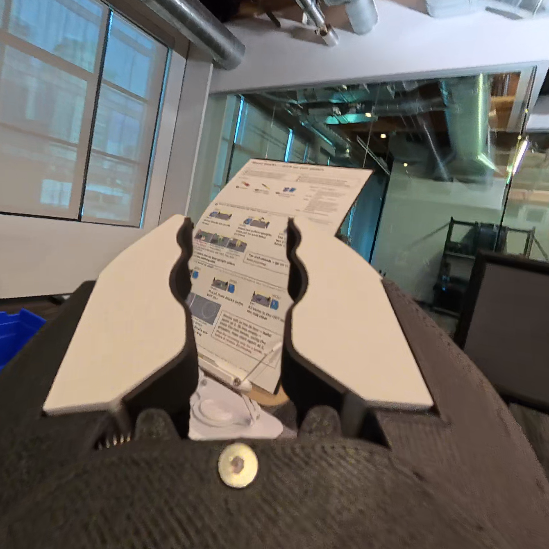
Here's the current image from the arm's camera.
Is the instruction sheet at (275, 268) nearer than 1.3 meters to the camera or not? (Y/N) Y
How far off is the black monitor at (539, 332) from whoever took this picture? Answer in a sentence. It's 0.773 meters away.
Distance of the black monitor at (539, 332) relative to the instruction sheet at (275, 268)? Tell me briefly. Just about 0.605 meters.
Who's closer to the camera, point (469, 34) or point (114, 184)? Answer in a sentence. Point (469, 34) is nearer.
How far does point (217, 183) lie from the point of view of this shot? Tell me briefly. Around 4.494 meters.
